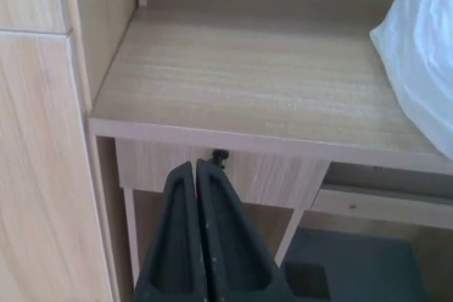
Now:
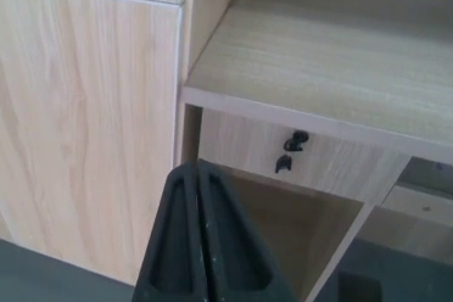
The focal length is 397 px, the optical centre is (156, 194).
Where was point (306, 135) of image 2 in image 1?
[226, 153]
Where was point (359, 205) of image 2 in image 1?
[290, 211]
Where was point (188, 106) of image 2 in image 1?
[99, 138]
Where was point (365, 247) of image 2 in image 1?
[303, 233]
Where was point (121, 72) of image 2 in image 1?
[17, 111]
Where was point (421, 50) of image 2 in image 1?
[325, 47]
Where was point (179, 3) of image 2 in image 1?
[65, 32]
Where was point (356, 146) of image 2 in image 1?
[276, 157]
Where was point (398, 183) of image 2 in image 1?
[323, 186]
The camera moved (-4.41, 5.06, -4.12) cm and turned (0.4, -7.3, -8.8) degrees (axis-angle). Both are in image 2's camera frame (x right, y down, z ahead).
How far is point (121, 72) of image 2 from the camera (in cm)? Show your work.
In image 1: (17, 111)
Lens distortion: small
With the camera's turn undone = (17, 111) rotated by (-0.4, 7.3, 8.8) degrees = (85, 101)
Parallax in x = 85 − 121 = -36 px
Pixels from centre = 85 − 156 = -71 px
Depth = (focal length × move right − pixels from centre × move ahead) ÷ parallax = (397 × (-4.41) − (-71) × (-4.12)) ÷ (-36) = (-1750.77 − 292.52) ÷ (-36) = -2043.29 ÷ (-36) = 56.8 cm
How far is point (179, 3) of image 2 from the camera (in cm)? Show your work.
In image 1: (65, 32)
Lens distortion: small
With the camera's turn undone = (65, 32) rotated by (-0.4, 7.3, 8.8) degrees = (142, 30)
Parallax in x = 142 − 179 = -37 px
Pixels from centre = 142 − 156 = -14 px
Depth = (focal length × move right − pixels from centre × move ahead) ÷ parallax = (397 × (-4.41) − (-14) × (-4.12)) ÷ (-37) = (-1750.77 − 57.68) ÷ (-37) = -1808.45 ÷ (-37) = 48.9 cm
